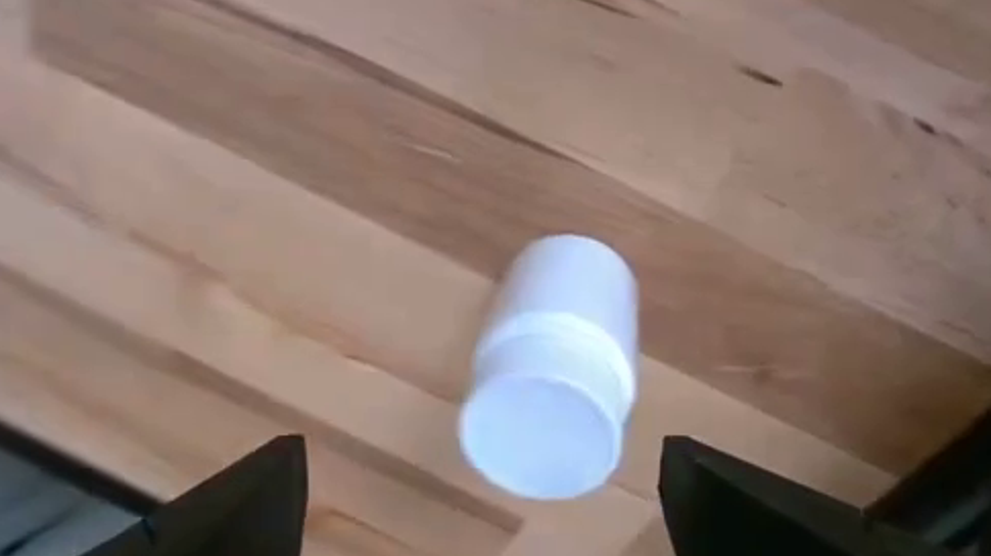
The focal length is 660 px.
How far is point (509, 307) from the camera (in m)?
0.159
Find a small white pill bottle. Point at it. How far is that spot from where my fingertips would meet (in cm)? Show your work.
Where the fingertips would meet: pixel (493, 458), depth ≈ 10.9 cm
Small white pill bottle: pixel (552, 366), depth ≈ 13.7 cm
Ahead = object depth - fingertip depth = 13.7 - 10.9 = 2.8 cm
Right of the fingertips ≈ 1.5 cm
Down from the fingertips ≈ -1.4 cm
Total distance = √(ahead² + right² + down²) = √(2.8² + 1.5² + (-1.4)²) = 3.5 cm
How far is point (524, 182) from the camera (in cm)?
18.4
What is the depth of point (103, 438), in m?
0.311
